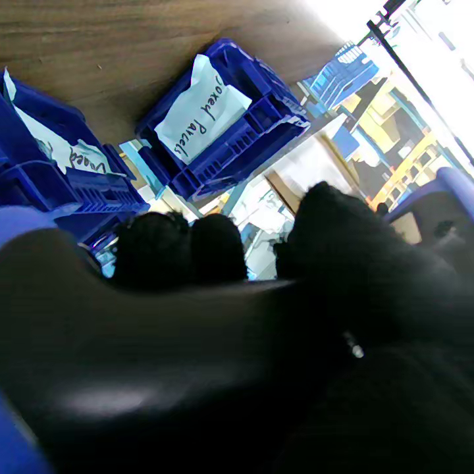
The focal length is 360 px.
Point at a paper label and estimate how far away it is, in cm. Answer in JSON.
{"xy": [204, 114], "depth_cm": 50.4}
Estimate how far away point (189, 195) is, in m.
0.536
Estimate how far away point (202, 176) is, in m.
0.527
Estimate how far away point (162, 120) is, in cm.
53.6
